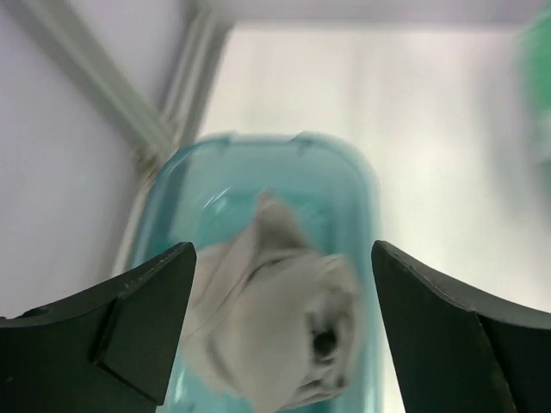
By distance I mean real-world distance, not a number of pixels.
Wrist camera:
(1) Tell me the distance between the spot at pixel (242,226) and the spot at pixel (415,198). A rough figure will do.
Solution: 23 cm
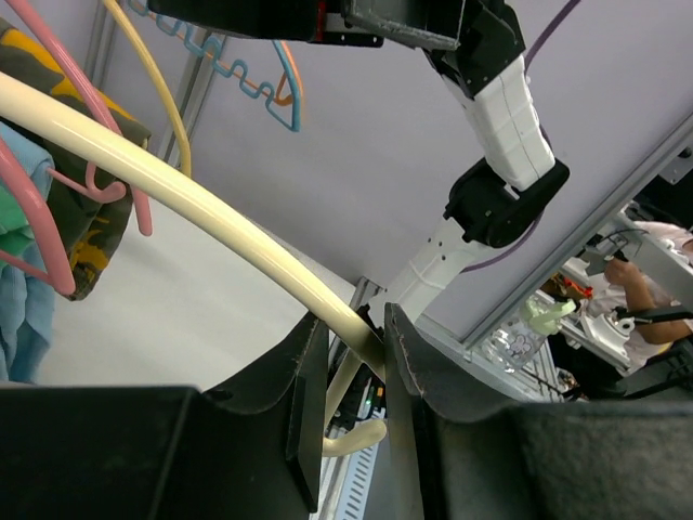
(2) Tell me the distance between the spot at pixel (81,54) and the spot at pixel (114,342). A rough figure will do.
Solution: 66 cm
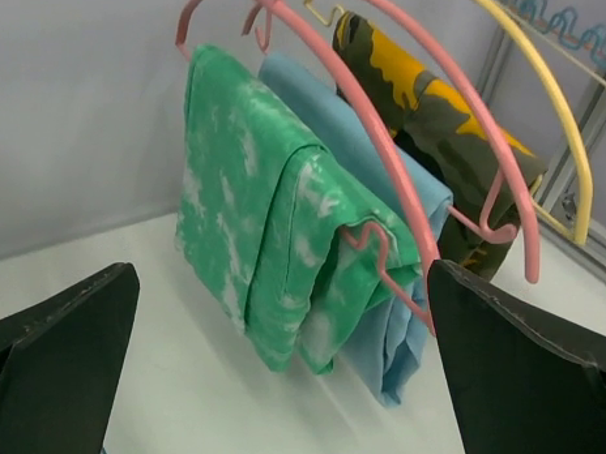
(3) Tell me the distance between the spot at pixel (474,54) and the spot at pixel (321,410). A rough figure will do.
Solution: 74 cm
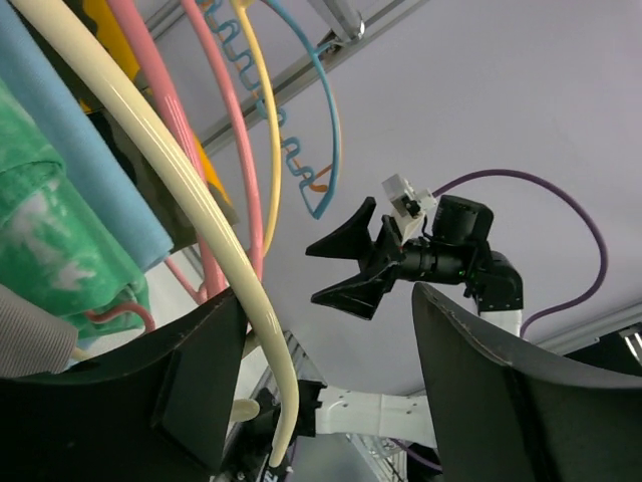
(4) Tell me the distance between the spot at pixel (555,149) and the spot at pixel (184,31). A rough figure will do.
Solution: 79 cm
